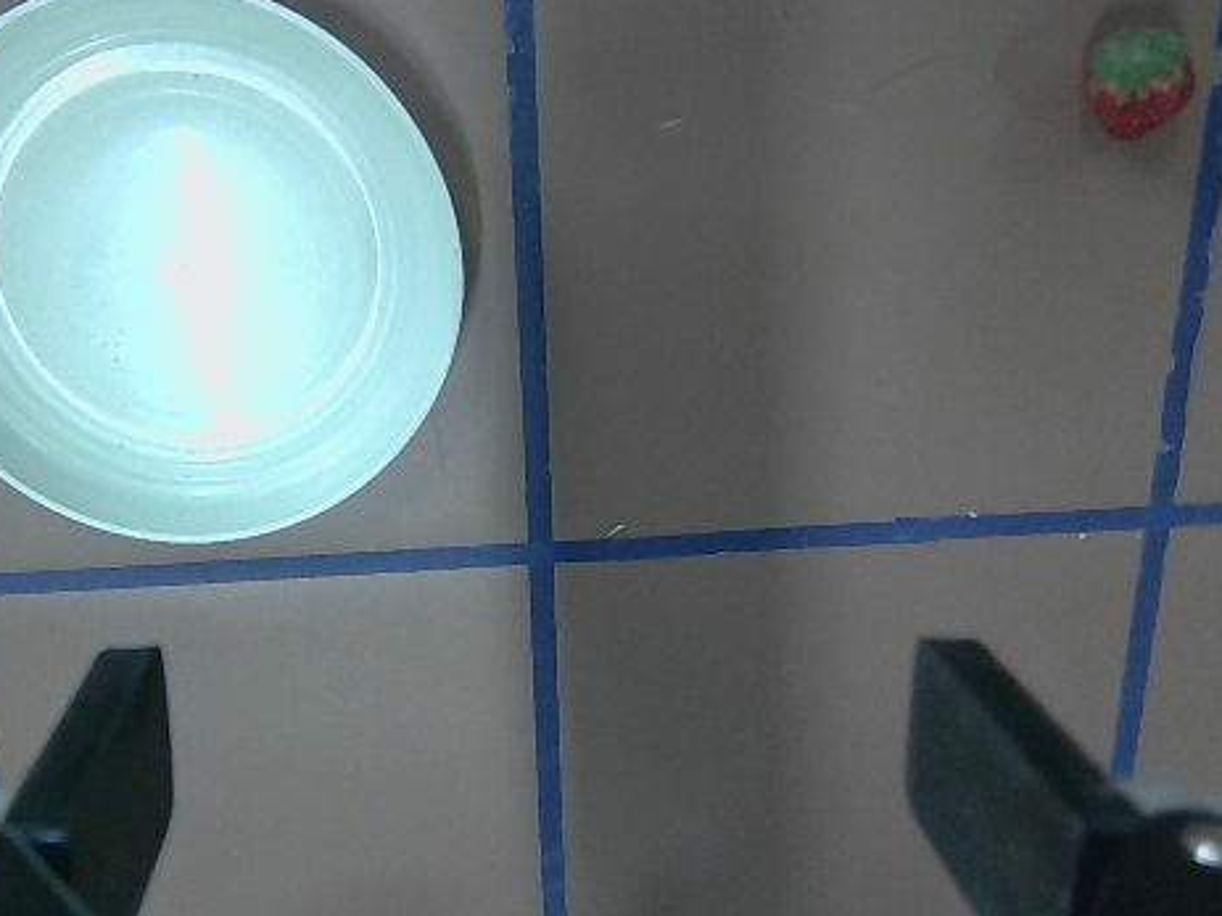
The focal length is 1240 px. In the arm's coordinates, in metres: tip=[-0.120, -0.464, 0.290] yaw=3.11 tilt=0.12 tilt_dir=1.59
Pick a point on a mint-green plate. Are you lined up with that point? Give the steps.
Mint-green plate: pixel (172, 254)
Where the gripper would land: (493, 210)
Gap right in the picture ≈ -0.113 m
Gap up in the picture ≈ -0.013 m
Picture right, in the arm's axes = (cos(yaw), sin(yaw)) = (cos(3.11), sin(3.11)) = (-1.000, 0.032)
Picture up, in the arm's axes = (-sin(yaw), cos(yaw)) = (-0.032, -1.000)
Move = gap right × picture right + gap up × picture up = -0.113 × (-1.000, 0.032) + (-0.013) × (-0.032, -1.000) = (0.113, 0.009) m
New position = tip + move = (-0.120, -0.464) + (0.113, 0.009) = (-0.007, -0.455) m
Length of the move = √(0.113² + 0.009²) = 0.113 m
Lined up (within 0.02 m)? 0.113 ≥ 0.02, so no
